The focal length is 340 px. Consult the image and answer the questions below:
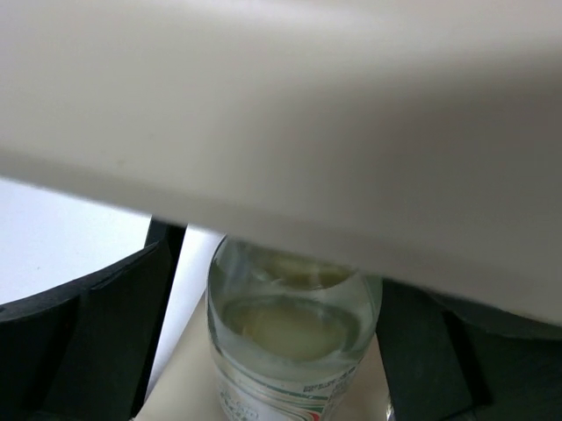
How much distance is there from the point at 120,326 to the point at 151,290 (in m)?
0.03

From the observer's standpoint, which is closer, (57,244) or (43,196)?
(57,244)

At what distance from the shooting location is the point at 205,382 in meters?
0.19

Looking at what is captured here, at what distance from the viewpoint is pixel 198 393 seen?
18.9 cm

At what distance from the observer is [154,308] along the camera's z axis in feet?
0.44

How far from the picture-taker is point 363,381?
20.0cm

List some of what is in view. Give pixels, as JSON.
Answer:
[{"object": "clear bottle", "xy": [290, 337]}]

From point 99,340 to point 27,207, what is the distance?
0.995ft

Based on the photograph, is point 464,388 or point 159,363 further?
point 159,363

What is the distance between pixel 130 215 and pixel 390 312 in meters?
0.28

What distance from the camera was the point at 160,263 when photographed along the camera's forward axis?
141mm

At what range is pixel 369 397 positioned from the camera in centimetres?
19.3

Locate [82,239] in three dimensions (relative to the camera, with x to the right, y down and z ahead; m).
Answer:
(-0.173, 0.023, 0.301)

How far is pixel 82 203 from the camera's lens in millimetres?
332

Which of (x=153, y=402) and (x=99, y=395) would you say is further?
(x=153, y=402)

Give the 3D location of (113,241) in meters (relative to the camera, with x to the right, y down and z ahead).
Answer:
(-0.146, 0.025, 0.300)

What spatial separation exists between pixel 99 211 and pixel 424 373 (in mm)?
319

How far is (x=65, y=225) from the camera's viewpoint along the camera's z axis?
0.31 metres
